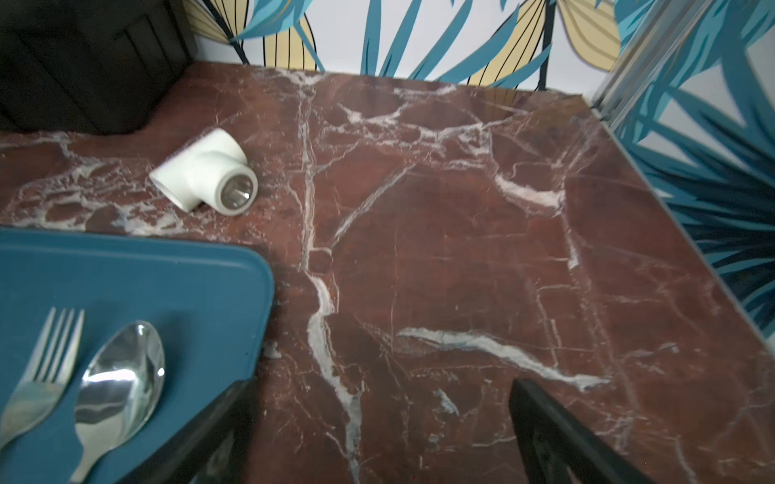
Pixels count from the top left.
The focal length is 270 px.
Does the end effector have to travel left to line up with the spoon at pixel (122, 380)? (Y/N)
Y
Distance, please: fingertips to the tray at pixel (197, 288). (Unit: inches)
5.9 inches
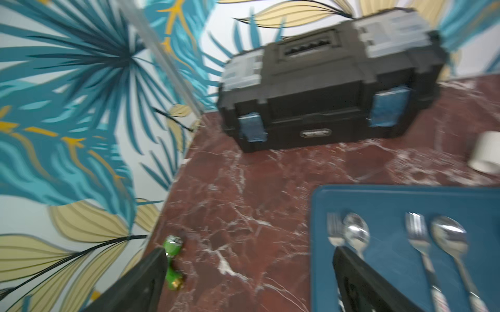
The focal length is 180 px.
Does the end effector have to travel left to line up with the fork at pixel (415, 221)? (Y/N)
N
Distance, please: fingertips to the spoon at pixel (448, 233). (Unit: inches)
13.7 inches
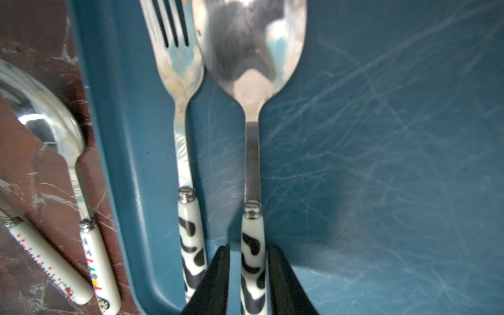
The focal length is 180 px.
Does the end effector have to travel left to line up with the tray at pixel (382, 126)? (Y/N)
N
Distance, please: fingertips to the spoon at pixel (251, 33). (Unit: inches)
3.8 inches
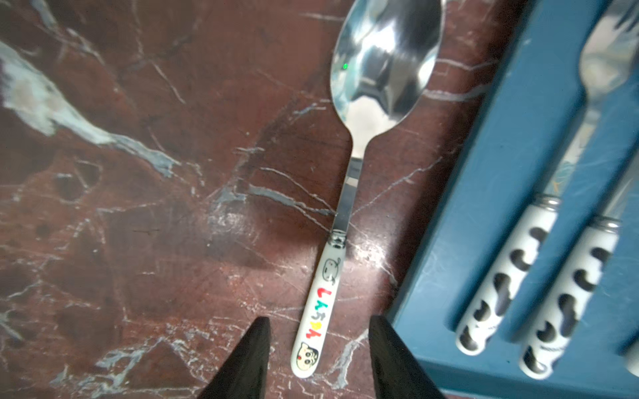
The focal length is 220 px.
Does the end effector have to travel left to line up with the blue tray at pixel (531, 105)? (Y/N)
N
